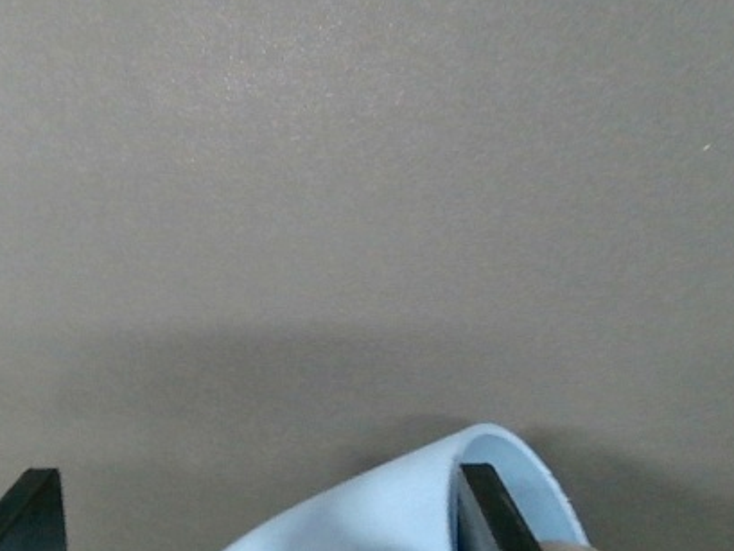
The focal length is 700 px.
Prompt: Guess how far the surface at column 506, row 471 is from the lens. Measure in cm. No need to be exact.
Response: 19 centimetres

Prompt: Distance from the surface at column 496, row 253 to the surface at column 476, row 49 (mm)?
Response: 60 millimetres

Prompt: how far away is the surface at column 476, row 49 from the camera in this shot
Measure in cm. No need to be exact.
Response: 20 centimetres

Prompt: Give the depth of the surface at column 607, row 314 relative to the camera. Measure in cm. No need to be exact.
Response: 20 centimetres

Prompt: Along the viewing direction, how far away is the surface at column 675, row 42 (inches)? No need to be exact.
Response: 7 inches

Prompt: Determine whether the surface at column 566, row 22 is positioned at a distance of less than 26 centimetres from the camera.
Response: Yes

